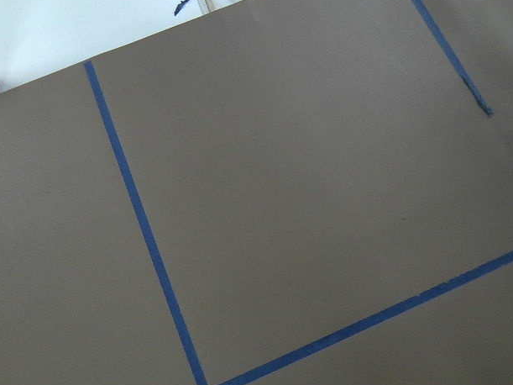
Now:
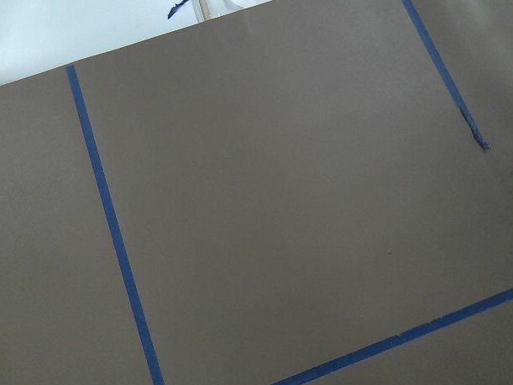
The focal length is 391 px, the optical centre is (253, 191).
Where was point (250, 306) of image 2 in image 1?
[274, 276]
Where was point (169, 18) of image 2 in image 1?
[175, 14]
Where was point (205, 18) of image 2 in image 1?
[210, 10]
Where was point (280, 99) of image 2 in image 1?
[288, 80]
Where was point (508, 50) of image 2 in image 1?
[505, 19]
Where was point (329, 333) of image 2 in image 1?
[351, 297]
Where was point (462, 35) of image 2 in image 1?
[459, 9]
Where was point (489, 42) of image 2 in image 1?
[486, 13]
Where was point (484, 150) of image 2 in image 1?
[489, 116]
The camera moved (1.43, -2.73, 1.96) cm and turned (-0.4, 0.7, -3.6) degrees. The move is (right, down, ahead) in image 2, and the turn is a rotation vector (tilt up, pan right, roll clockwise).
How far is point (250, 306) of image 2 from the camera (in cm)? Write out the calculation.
In image 1: (274, 276)
Lens distortion: small
Corrected for the turn = (274, 276) rotated by (0.4, -0.7, 3.6) degrees = (264, 274)
Shift in y = 274 − 306 = -32 px
Pixels from centre = 274 − 191 = 83 px
Depth = (focal length × move down − pixels from centre × move ahead) ÷ shift = (391 × (-2.73) − 83 × 1.96) ÷ (-32) = (-1067.43 − 162.68) ÷ (-32) = -1230.11 ÷ (-32) = 38.4 cm
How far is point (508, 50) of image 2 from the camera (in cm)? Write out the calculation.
In image 1: (505, 19)
Lens distortion: small
Corrected for the turn = (505, 19) rotated by (0.4, -0.7, 3.6) degrees = (509, 33)
Shift in y = 33 − 50 = -17 px
Pixels from centre = 33 − 191 = -158 px
Depth = (focal length × move down − pixels from centre × move ahead) ÷ shift = (391 × (-2.73) − (-158) × 1.96) ÷ (-17) = (-1067.43 − (-309.68)) ÷ (-17) = -757.75 ÷ (-17) = 44.6 cm
